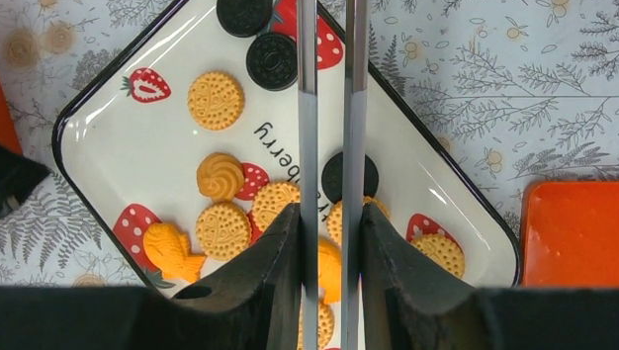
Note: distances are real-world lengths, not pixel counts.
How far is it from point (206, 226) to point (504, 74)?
10.71 inches

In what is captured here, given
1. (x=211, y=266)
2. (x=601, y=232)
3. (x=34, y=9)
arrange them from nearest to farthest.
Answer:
(x=601, y=232) → (x=211, y=266) → (x=34, y=9)

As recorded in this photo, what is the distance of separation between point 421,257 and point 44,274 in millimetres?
435

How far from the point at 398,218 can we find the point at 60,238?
0.313 metres

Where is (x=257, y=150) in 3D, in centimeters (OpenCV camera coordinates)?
(-4.3, -2.1, 36.6)

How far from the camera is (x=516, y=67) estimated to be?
1.044 ft

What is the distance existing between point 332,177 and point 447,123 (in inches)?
3.98

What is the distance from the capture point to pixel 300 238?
0.119m

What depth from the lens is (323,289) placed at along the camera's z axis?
13.98 inches

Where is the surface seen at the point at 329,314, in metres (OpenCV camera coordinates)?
(0.017, 0.115, 0.355)

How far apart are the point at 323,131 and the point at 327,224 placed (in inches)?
3.04

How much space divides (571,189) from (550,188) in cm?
1.5

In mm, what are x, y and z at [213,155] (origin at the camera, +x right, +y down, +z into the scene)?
(-81, -17, 368)

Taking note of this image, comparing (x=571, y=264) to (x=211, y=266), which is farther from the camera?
(x=211, y=266)

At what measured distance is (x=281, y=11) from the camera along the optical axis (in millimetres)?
350

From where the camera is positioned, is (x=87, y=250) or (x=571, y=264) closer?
(x=571, y=264)

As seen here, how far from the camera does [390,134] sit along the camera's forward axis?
341 millimetres

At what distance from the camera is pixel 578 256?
316 mm

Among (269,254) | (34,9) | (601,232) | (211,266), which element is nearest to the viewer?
(269,254)

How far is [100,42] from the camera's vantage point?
15.36 inches

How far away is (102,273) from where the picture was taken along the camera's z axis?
40.7 centimetres

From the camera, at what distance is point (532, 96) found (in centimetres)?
31.7
